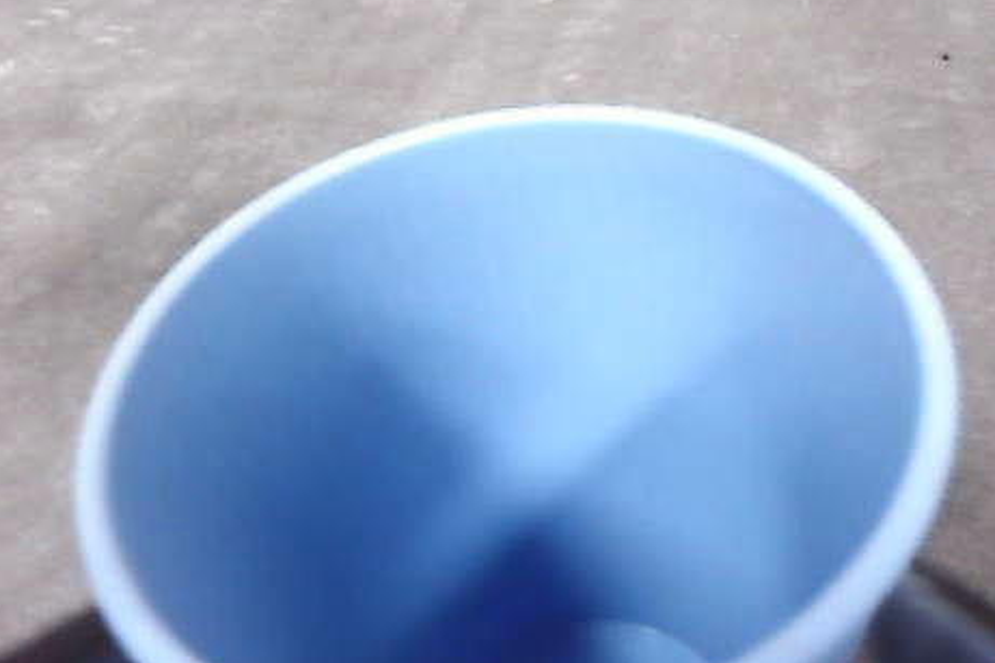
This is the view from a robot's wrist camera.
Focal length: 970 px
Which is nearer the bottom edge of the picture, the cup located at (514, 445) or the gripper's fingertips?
The gripper's fingertips are nearer the bottom of the picture than the cup located at (514, 445).
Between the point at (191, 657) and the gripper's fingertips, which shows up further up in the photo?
The gripper's fingertips are further up in the photo.
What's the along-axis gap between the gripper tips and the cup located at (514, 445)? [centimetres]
About 1.7 centimetres, forward only.
